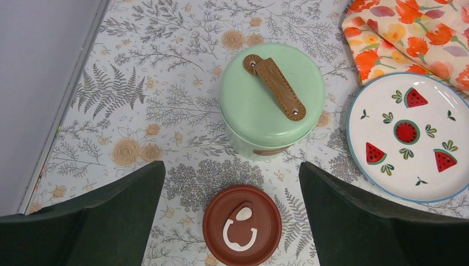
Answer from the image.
Q: how far are the fingertips from the dark red lid?
[A] 15.0 cm
[B] 10.4 cm
[C] 21.7 cm
C
gap between jaw tips and the brown strap at <259, 66>?
[A] 21.4 cm
[B] 5.6 cm
[C] 41.8 cm
[D] 11.0 cm
D
Under 10 cm from my fingertips to the mint-green pot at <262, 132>?
[A] Yes
[B] No
A
